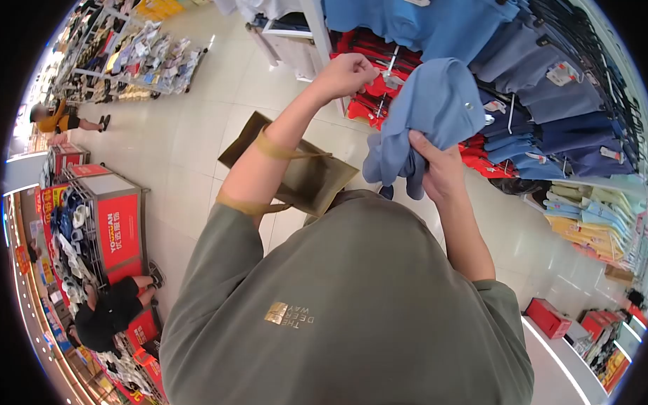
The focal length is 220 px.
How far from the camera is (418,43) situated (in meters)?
0.36

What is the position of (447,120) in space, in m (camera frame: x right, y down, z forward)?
(0.161, -0.110, 0.236)

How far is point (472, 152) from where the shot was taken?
0.89 m

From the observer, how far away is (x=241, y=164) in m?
0.30

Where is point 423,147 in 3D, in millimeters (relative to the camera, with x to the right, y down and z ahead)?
(129, -73, 255)

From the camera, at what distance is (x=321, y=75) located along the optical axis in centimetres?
29.8

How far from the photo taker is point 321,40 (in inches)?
17.18

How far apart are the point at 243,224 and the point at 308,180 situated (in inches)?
18.37

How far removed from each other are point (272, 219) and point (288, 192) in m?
0.89

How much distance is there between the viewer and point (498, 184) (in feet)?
3.87

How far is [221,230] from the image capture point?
24.5 centimetres

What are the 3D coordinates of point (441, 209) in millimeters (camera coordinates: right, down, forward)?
(179, 9, 295)

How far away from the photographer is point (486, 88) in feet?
1.45

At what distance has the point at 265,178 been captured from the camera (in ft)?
1.04
